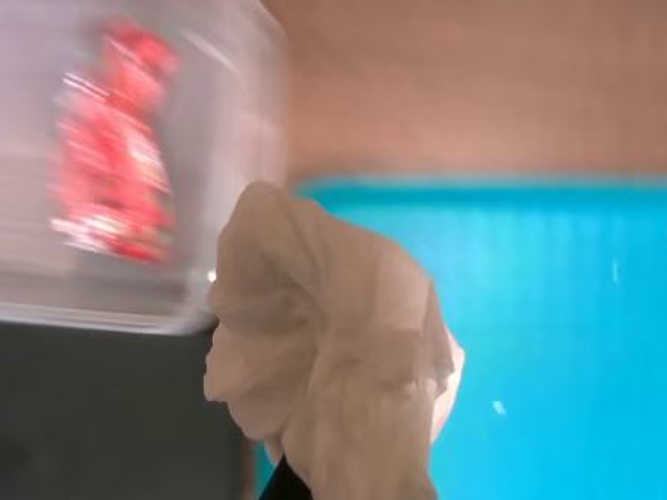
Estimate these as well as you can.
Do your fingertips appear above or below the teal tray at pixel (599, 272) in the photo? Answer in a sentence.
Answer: In the photo, the fingertips are below the teal tray at pixel (599, 272).
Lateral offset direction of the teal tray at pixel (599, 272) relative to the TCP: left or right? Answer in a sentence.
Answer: Pretty sure it's right.
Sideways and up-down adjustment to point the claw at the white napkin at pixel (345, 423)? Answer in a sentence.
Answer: You'd go 2mm to the right and 21mm up.
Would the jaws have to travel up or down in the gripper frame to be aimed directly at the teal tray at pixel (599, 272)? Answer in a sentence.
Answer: The gripper should go down.
